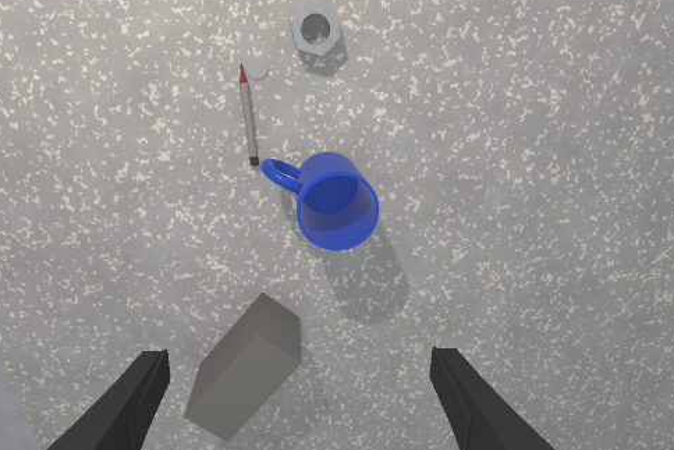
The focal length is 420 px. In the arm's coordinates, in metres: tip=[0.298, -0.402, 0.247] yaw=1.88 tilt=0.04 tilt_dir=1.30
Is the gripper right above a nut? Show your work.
Nut: at (315, 13)
Spot straight below the gripper: (293, 192)
Error right in the picture ≈ 0.019 m
Error up in the picture ≈ 0.139 m
Picture right, in the arm's axes = (cos(yaw), sin(yaw)) = (cos(1.88), sin(1.88)) = (-0.304, 0.953)
Picture up, in the arm's axes = (-sin(yaw), cos(yaw)) = (-0.953, -0.304)
Move = error right · picture right + error up · picture up = 0.019 · (-0.304, 0.953) + 0.139 · (-0.953, -0.304) = (-0.138, -0.024) m
Target = tip + move = (0.298, -0.402) + (-0.138, -0.024) = (0.160, -0.426) m
Distance to move = √((-0.138)² + (-0.024)²) = 0.140 m
Lined up (within 0.02 m)? 0.140 ≥ 0.02, so no
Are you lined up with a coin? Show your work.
Coin: at (256, 67)
Spot straight below the gripper: (293, 192)
Error right in the picture ≈ -0.032 m
Error up in the picture ≈ 0.095 m
Picture right, in the arm's axes = (cos(yaw), sin(yaw)) = (cos(1.88), sin(1.88)) = (-0.304, 0.953)
Picture up, in the arm's axes = (-sin(yaw), cos(yaw)) = (-0.953, -0.304)
Move = error right · picture right + error up · picture up = -0.032 · (-0.304, 0.953) + 0.095 · (-0.953, -0.304) = (-0.081, -0.059) m
Target = tip + move = (0.298, -0.402) + (-0.081, -0.059) = (0.217, -0.461) m
Distance to move = √((-0.081)² + (-0.059)²) = 0.100 m
Lined up (within 0.02 m)? 0.100 ≥ 0.02, so no
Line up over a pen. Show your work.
Pen: at (248, 119)
Spot straight below the gripper: (293, 192)
Error right in the picture ≈ -0.040 m
Error up in the picture ≈ 0.051 m
Picture right, in the arm's axes = (cos(yaw), sin(yaw)) = (cos(1.88), sin(1.88)) = (-0.304, 0.953)
Picture up, in the arm's axes = (-sin(yaw), cos(yaw)) = (-0.953, -0.304)
Move = error right · picture right + error up · picture up = -0.040 · (-0.304, 0.953) + 0.051 · (-0.953, -0.304) = (-0.036, -0.054) m
Target = tip + move = (0.298, -0.402) + (-0.036, -0.054) = (0.262, -0.456) m
Distance to move = √((-0.036)² + (-0.054)²) = 0.065 m
Lined up to begin with (within 0.02 m)? 0.065 ≥ 0.02, so no
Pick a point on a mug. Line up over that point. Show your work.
Mug: at (330, 199)
Spot straight below the gripper: (293, 192)
Error right in the picture ≈ 0.038 m
Error up in the picture ≈ -0.028 m
Picture right, in the arm's axes = (cos(yaw), sin(yaw)) = (cos(1.88), sin(1.88)) = (-0.304, 0.953)
Picture up, in the arm's axes = (-sin(yaw), cos(yaw)) = (-0.953, -0.304)
Move = error right · picture right + error up · picture up = 0.038 · (-0.304, 0.953) + (-0.028) · (-0.953, -0.304) = (0.015, 0.045) m
Target = tip + move = (0.298, -0.402) + (0.015, 0.045) = (0.313, -0.357) m
Distance to move = √(0.015² + 0.045²) = 0.047 m
Lined up to begin with (within 0.02 m)? 0.047 ≥ 0.02, so no
